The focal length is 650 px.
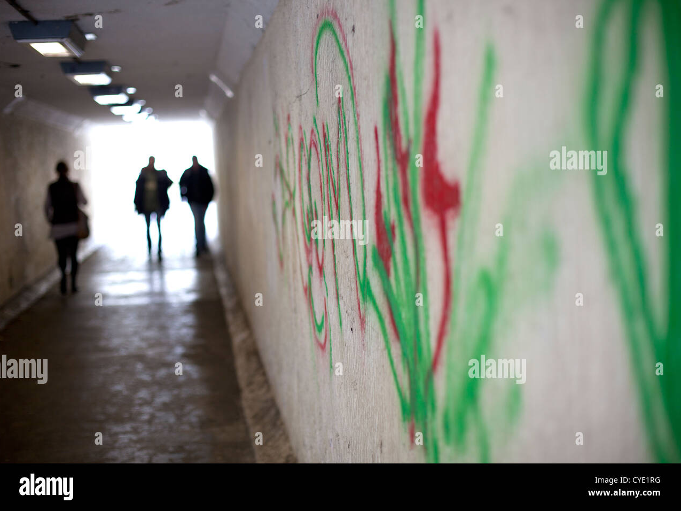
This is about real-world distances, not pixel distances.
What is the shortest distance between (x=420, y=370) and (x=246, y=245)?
6.07 m

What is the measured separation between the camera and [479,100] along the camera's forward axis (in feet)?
4.76

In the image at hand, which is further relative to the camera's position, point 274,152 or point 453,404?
point 274,152

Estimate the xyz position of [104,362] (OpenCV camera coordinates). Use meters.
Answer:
(-2.46, 1.11, 6.74)

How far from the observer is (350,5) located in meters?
2.31

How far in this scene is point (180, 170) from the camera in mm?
25726

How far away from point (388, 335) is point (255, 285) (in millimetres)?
4769

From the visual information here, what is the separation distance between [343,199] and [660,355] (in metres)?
1.54

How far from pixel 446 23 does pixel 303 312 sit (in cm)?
253

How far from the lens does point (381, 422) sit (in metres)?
2.28

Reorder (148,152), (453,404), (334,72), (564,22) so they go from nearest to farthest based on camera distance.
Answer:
(564,22) < (453,404) < (334,72) < (148,152)

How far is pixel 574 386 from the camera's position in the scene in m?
1.39

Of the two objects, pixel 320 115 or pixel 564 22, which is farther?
pixel 320 115

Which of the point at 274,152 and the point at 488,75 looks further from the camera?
the point at 274,152

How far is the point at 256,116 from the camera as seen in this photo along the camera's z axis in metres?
5.92

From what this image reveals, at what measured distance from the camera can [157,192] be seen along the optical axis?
521 inches

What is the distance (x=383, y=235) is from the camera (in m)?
2.13

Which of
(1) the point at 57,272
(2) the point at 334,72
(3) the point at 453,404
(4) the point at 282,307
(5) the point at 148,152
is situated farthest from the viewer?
(5) the point at 148,152

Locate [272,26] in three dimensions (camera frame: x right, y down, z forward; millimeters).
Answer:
(-468, -1567, 4425)

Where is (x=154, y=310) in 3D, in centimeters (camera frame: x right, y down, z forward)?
(-258, 76, 893)

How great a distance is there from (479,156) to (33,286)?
10.7 meters

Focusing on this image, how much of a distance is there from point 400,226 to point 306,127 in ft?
5.38

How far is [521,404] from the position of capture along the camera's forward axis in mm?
1441
